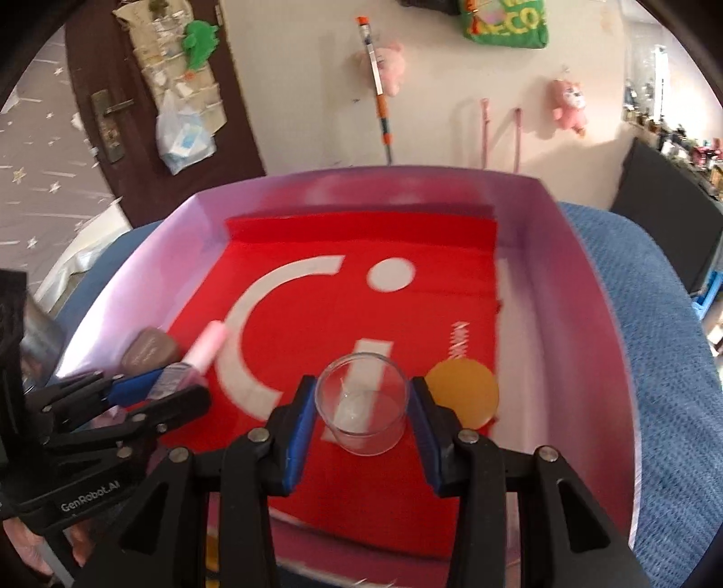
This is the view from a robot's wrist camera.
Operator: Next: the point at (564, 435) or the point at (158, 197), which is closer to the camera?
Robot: The point at (564, 435)
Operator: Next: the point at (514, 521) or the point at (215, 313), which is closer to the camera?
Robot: The point at (514, 521)
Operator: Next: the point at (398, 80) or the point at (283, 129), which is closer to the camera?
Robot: The point at (398, 80)
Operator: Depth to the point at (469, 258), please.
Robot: Approx. 197 mm
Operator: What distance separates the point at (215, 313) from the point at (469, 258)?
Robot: Approx. 210 mm
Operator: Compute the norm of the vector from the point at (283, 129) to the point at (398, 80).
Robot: Approx. 604 mm
